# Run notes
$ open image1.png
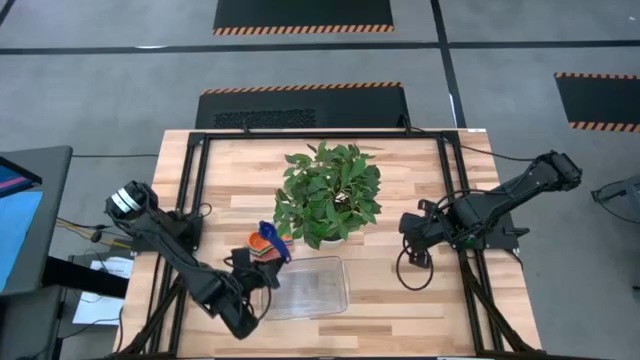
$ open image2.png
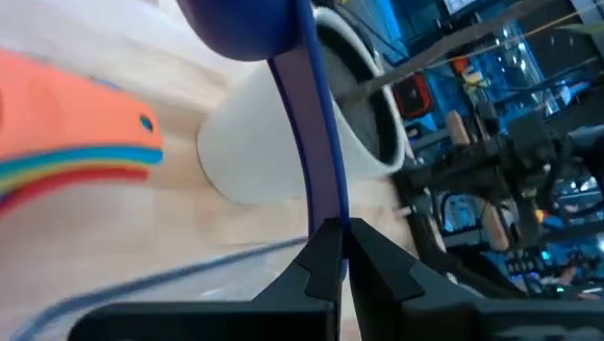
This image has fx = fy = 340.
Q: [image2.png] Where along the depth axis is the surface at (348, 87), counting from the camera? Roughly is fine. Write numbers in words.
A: thirty centimetres
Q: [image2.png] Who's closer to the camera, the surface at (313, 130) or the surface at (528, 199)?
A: the surface at (313, 130)
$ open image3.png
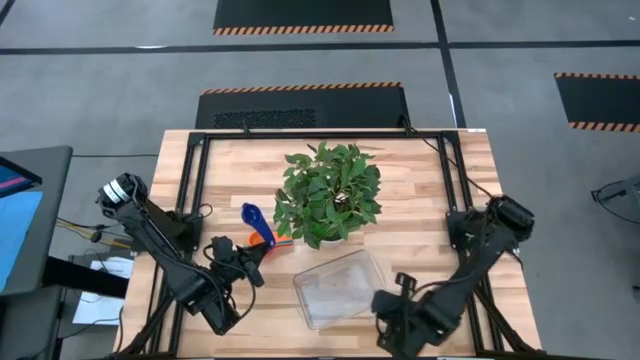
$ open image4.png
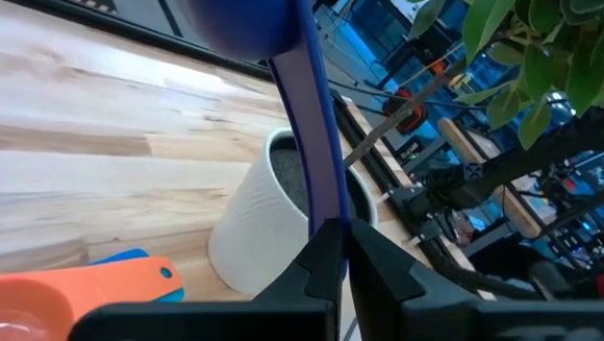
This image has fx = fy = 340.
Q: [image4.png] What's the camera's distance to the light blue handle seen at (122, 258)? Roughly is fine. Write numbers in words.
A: twenty-four centimetres
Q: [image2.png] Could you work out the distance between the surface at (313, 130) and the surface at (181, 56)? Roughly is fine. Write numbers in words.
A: twenty-six centimetres
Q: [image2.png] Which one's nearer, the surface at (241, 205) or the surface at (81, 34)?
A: the surface at (81, 34)
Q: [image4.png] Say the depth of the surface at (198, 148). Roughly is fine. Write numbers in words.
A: forty-five centimetres
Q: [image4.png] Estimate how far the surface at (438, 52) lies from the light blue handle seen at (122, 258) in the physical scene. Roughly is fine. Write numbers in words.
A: three hundred ninety-one centimetres
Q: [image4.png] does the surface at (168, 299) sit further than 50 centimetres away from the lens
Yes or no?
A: no
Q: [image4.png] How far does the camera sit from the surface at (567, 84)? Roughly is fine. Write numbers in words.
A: seventeen centimetres
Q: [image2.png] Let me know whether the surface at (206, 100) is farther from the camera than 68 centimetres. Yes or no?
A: no
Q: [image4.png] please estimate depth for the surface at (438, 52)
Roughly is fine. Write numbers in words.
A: three hundred fifty-six centimetres
